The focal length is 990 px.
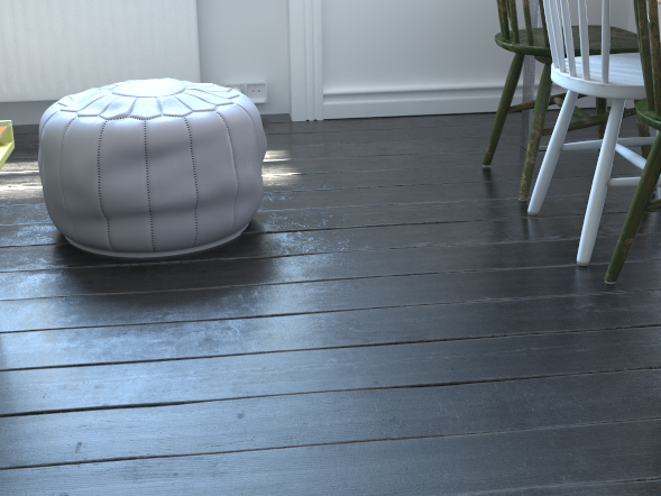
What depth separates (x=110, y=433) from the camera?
1737mm

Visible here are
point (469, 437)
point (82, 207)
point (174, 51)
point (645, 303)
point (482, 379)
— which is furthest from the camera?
point (174, 51)

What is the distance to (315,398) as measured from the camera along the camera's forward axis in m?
1.84

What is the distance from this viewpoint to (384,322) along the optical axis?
7.01 feet

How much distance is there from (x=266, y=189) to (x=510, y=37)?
86 cm

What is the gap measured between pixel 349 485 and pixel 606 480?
41 centimetres

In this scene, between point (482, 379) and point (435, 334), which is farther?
point (435, 334)

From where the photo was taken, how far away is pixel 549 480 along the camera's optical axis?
160cm

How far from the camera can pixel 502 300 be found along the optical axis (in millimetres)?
2243

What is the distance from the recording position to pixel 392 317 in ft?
7.10

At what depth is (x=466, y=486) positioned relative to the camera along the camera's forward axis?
1.59 meters

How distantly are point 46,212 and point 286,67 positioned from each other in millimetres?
1370

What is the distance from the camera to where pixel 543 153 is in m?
3.36

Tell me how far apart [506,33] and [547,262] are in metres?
0.79

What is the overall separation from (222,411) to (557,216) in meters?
1.32

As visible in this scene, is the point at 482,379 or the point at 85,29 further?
the point at 85,29

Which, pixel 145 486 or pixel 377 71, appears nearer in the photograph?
pixel 145 486

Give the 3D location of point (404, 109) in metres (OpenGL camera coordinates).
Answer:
(0.29, 0.55, -3.86)

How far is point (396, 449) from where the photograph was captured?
1684 mm

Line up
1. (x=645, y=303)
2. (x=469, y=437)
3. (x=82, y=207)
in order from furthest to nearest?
(x=82, y=207) → (x=645, y=303) → (x=469, y=437)

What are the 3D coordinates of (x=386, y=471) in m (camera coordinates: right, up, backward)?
(0.09, -0.36, -1.62)

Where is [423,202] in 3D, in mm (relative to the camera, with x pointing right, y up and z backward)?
(271, 134, -2882)

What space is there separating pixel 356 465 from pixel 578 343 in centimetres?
63
